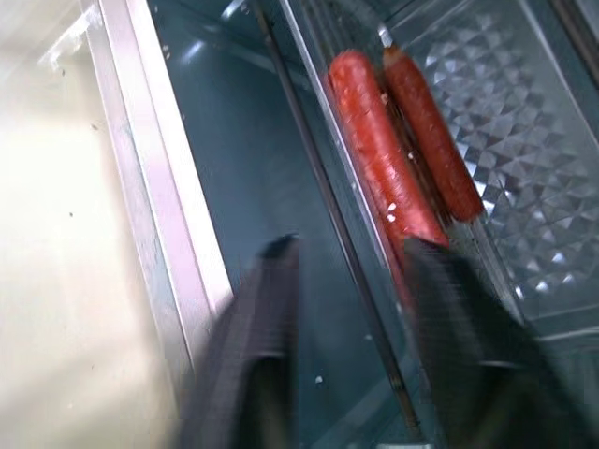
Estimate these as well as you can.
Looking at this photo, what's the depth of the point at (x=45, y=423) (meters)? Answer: 0.111 m
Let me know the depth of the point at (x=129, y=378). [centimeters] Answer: 13.3 cm
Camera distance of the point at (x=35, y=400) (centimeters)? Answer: 11.1 cm
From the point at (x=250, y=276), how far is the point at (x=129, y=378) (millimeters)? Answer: 87 mm
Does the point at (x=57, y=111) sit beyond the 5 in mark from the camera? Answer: Yes
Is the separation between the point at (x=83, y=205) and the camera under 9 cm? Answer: No
